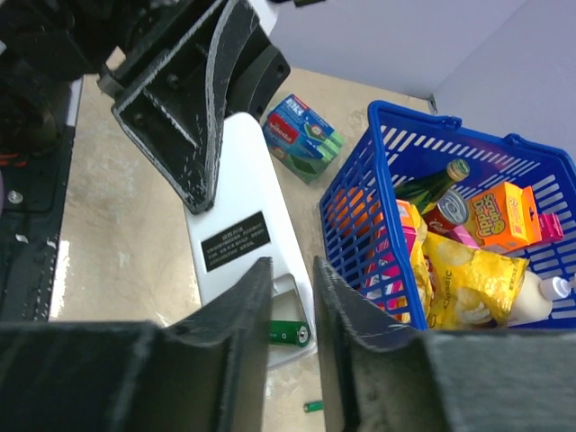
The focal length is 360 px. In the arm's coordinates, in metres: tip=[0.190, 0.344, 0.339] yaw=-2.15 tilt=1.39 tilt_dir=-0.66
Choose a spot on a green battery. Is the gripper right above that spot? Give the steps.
Green battery: pixel (284, 332)
Going straight down, the gripper lands at: (287, 268)
Error right in the picture ≈ 0.002 m
Error up in the picture ≈ -0.026 m
Picture right, in the arm's axes = (cos(yaw), sin(yaw)) = (cos(-2.15), sin(-2.15)) = (-0.547, -0.837)
Picture up, in the arm's axes = (-sin(yaw), cos(yaw)) = (0.837, -0.547)
Move = error right × picture right + error up × picture up = 0.002 × (-0.547, -0.837) + (-0.026) × (0.837, -0.547) = (-0.023, 0.013) m
Target = tip + move = (0.190, 0.344) + (-0.023, 0.013) = (0.167, 0.357) m
Distance to move = √((-0.023)² + 0.013²) = 0.026 m
Lined up (within 0.02 m)? 0.026 ≥ 0.02, so no
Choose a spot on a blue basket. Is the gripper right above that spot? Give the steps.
Blue basket: pixel (418, 148)
Going straight down, the gripper lands at: (287, 268)
Error right in the picture ≈ 0.256 m
Error up in the picture ≈ 0.268 m
Picture right, in the arm's axes = (cos(yaw), sin(yaw)) = (cos(-2.15), sin(-2.15)) = (-0.547, -0.837)
Picture up, in the arm's axes = (-sin(yaw), cos(yaw)) = (0.837, -0.547)
Move = error right × picture right + error up × picture up = 0.256 × (-0.547, -0.837) + 0.268 × (0.837, -0.547) = (0.084, -0.361) m
Target = tip + move = (0.190, 0.344) + (0.084, -0.361) = (0.274, -0.017) m
Distance to move = √(0.084² + (-0.361)²) = 0.371 m
Lined up (within 0.02 m)? 0.371 ≥ 0.02, so no
